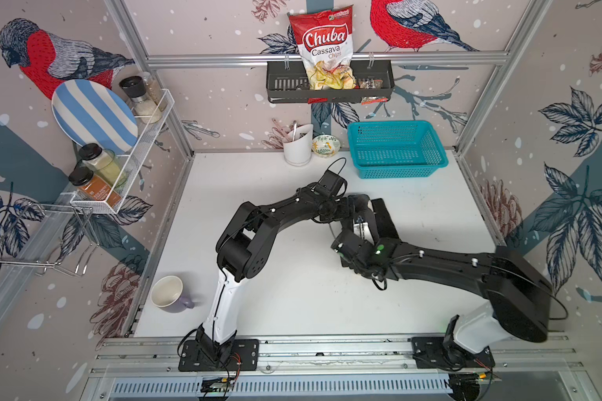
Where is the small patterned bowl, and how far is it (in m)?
(325, 145), 1.236 m
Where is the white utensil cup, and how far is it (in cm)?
(298, 152), 113.0 cm
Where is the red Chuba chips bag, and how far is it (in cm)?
(323, 36), 80.7 cm
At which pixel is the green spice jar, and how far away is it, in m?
(103, 163), 0.658 m
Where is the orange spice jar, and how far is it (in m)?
(90, 186), 0.616 m
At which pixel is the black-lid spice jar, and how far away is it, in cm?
(134, 88), 79.9 cm
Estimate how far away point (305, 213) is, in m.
0.692
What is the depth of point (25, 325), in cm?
58.4
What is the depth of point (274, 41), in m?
0.935
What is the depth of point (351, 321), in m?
0.809
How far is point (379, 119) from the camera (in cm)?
118.4
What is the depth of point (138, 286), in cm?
92.0
